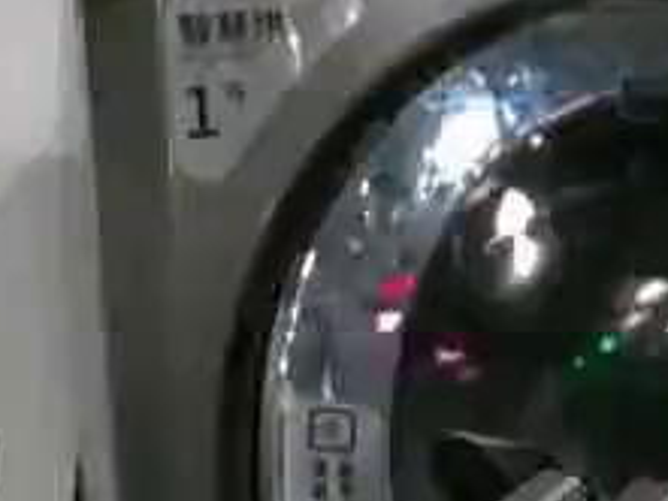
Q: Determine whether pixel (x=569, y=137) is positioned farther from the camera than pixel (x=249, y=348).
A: Yes.
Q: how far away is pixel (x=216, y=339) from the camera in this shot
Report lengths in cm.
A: 58.6 centimeters.
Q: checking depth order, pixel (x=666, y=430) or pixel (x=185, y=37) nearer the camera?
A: Pixel (x=185, y=37).
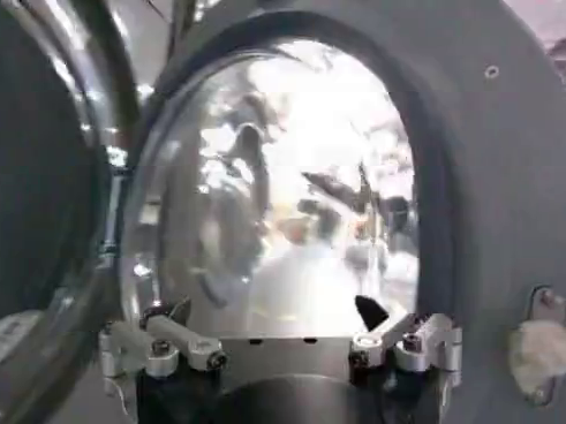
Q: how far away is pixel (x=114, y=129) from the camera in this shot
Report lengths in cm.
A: 52.7 centimeters.
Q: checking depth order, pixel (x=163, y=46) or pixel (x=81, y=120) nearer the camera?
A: Pixel (x=81, y=120).
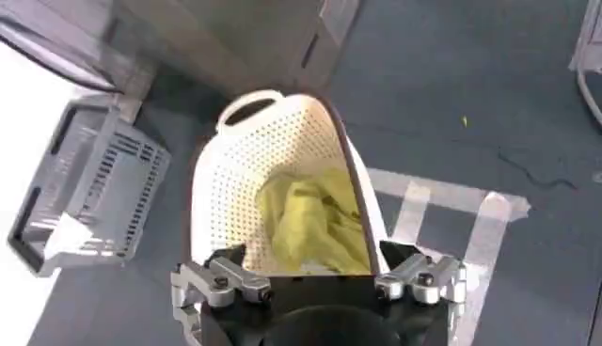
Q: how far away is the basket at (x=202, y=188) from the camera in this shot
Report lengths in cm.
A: 47.4 centimeters.
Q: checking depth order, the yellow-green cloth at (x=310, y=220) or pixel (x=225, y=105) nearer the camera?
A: The yellow-green cloth at (x=310, y=220).
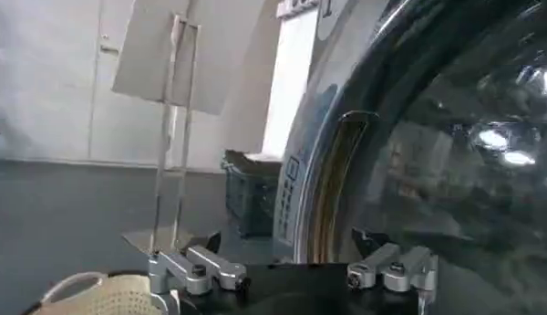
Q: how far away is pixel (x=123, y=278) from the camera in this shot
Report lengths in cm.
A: 60.0 centimeters.
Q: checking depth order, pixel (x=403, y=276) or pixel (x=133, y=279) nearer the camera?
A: Pixel (x=403, y=276).
